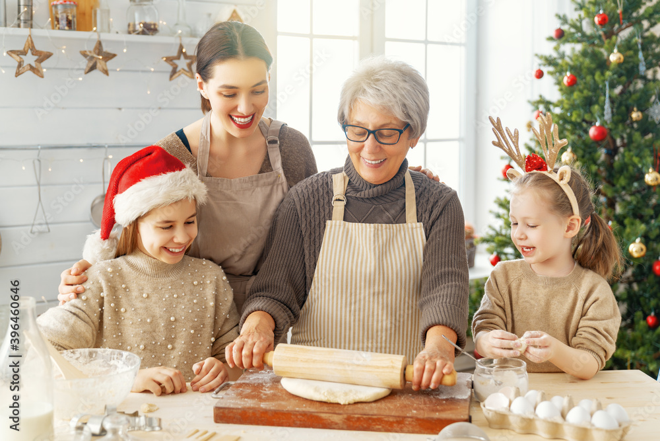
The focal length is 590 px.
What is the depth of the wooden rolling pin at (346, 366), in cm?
115.9
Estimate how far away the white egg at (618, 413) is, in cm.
104.3
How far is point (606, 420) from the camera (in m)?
1.02
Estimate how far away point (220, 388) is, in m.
1.24
